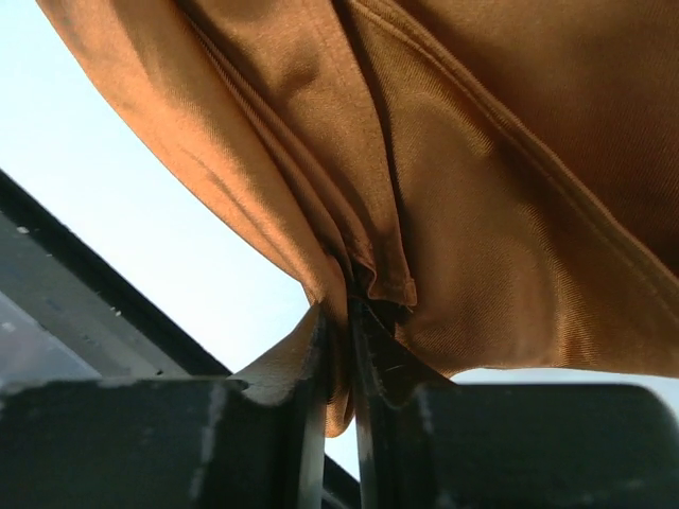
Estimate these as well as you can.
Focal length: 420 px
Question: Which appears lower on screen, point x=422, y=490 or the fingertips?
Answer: Point x=422, y=490 is lower in the camera image.

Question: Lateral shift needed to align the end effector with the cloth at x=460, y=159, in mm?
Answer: 37mm to the right to line up with the cloth.

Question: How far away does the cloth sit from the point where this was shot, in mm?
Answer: Around 123mm.

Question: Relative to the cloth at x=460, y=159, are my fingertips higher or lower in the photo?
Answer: The fingertips are lower in the photo.

